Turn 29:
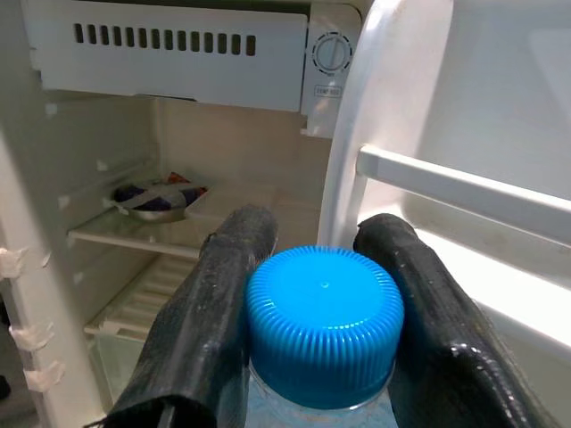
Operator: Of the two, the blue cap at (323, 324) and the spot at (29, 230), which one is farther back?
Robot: the spot at (29, 230)
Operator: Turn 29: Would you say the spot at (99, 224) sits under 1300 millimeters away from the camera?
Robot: yes
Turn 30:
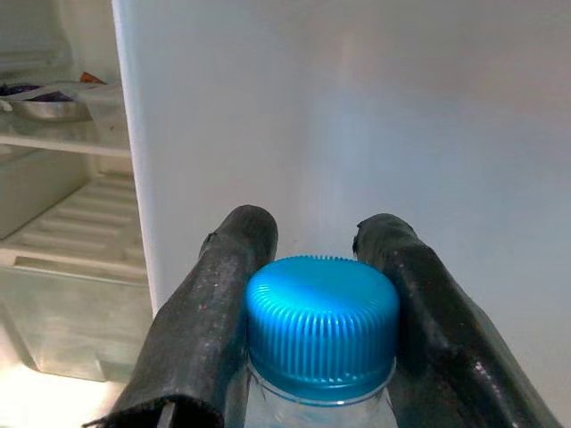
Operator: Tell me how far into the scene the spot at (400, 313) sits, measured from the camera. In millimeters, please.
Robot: 66 millimeters
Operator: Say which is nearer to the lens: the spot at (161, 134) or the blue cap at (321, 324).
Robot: the blue cap at (321, 324)
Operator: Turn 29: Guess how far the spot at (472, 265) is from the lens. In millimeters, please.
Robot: 157 millimeters
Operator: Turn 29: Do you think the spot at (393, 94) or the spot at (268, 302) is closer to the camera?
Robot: the spot at (268, 302)
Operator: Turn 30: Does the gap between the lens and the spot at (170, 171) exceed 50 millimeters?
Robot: yes
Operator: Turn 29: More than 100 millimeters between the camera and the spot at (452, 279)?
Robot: no
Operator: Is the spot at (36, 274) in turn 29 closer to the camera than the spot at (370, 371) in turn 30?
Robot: no
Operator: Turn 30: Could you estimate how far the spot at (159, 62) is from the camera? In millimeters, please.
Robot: 103 millimeters
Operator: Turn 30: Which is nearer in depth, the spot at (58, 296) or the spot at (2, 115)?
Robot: the spot at (2, 115)
